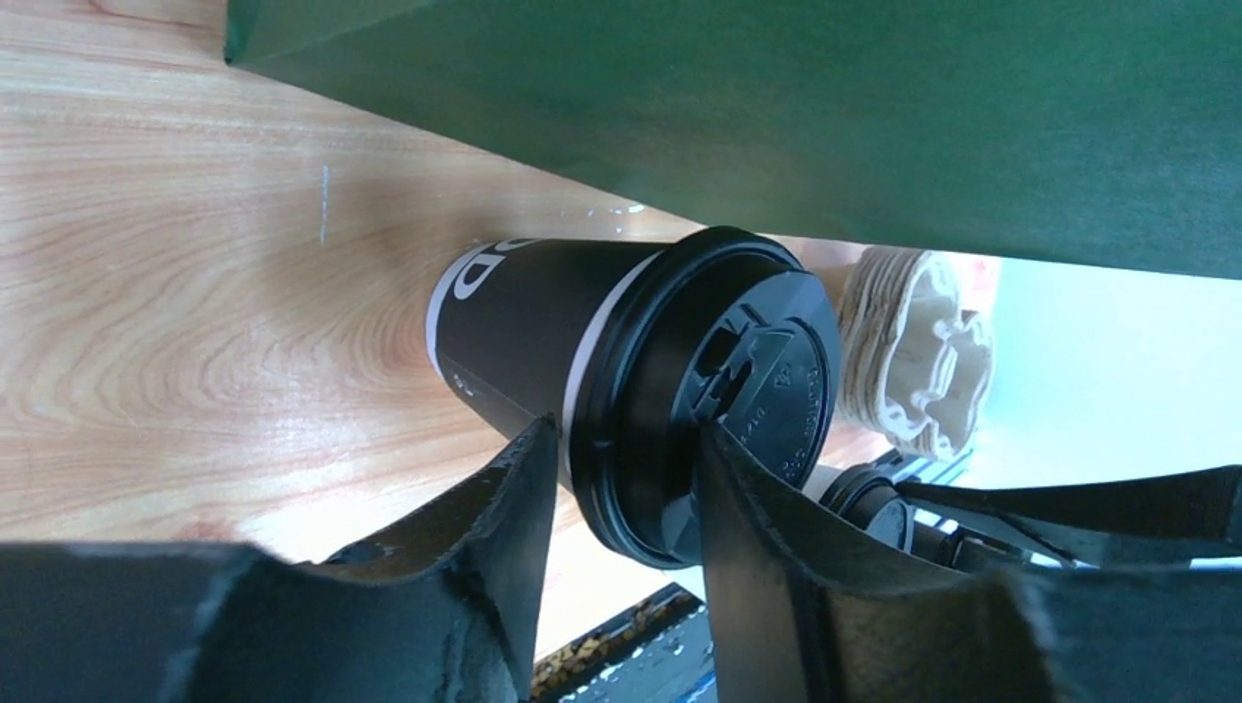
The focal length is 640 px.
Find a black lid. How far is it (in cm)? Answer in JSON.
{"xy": [722, 352], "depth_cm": 14.1}
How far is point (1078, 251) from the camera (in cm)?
19.1
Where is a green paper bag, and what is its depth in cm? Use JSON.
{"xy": [1006, 128], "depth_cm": 10.5}
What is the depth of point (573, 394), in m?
0.145
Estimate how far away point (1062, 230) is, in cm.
16.9
